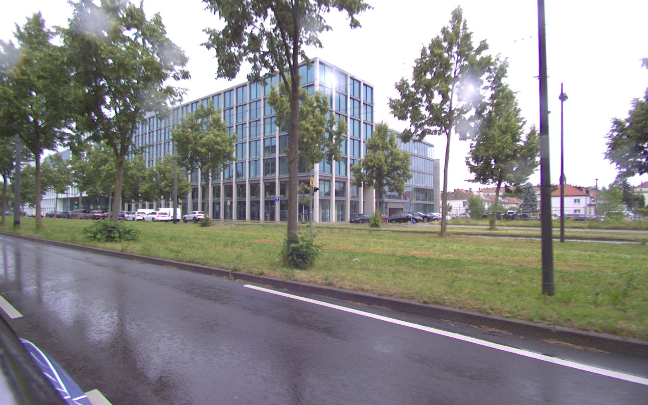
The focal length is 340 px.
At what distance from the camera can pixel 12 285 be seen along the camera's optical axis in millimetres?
7497

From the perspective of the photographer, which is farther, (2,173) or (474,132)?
(2,173)

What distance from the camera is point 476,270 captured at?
8.48 metres

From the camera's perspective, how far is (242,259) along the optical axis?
1070 cm

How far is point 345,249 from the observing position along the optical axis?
44.0ft

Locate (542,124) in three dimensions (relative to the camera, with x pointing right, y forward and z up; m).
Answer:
(3.10, 4.67, 1.03)

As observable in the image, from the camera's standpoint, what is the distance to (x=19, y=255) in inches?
522

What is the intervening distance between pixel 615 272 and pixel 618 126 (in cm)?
1946

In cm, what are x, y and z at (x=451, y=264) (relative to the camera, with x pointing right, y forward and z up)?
(365, 931, -171)

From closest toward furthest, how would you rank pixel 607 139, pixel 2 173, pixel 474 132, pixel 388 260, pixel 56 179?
pixel 388 260 < pixel 474 132 < pixel 607 139 < pixel 2 173 < pixel 56 179

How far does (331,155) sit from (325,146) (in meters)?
0.93

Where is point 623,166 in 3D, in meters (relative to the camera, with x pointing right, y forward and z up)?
(19.57, 21.67, 2.20)

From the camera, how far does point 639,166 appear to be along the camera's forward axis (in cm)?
2150

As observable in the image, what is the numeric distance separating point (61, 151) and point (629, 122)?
3501 cm

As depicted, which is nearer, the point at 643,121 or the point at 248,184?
the point at 643,121

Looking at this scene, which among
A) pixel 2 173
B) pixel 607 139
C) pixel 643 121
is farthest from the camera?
pixel 2 173

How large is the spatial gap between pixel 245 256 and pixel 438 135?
11.8 metres

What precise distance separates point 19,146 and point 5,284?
20795mm

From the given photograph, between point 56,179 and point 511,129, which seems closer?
point 511,129

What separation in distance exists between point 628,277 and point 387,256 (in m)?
6.04

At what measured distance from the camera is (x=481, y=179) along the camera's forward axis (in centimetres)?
2659

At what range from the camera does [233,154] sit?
2803 cm

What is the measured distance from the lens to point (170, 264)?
9.20 meters
